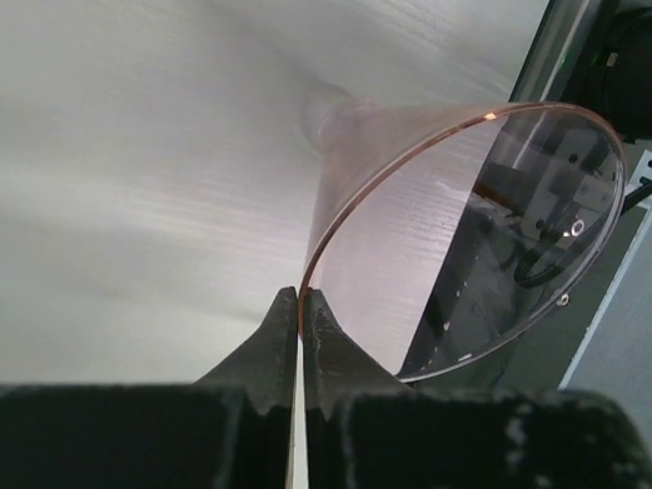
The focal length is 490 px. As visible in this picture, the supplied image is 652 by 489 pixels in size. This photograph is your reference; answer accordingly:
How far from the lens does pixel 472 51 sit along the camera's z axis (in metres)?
0.237

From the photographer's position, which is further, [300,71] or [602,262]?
[602,262]

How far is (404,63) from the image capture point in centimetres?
22.6

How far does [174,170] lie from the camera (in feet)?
0.665

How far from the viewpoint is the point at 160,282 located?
8.56 inches

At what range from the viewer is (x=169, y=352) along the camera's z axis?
0.758 ft

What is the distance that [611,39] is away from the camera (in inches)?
9.97

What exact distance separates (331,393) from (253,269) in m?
0.164

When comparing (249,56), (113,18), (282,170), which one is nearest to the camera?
(113,18)

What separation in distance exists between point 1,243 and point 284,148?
0.399ft

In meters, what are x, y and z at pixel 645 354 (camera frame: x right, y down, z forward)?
(0.244, 0.084, 0.381)

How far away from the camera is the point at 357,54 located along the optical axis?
216mm

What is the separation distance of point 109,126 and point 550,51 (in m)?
0.215

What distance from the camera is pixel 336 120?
8.77 inches

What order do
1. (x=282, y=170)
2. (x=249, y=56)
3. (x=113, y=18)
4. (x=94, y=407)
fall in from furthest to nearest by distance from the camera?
(x=282, y=170), (x=249, y=56), (x=113, y=18), (x=94, y=407)

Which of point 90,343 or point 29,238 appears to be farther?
point 90,343

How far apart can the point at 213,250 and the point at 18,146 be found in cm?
8.7

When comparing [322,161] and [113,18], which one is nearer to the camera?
[113,18]

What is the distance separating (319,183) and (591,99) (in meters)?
0.155

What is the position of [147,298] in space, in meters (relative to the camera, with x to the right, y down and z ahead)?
(-0.081, 0.024, 0.217)

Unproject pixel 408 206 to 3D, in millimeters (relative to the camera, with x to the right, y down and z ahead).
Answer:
(43, -20, 260)

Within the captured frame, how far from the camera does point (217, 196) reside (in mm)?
214

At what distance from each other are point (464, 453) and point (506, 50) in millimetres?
253
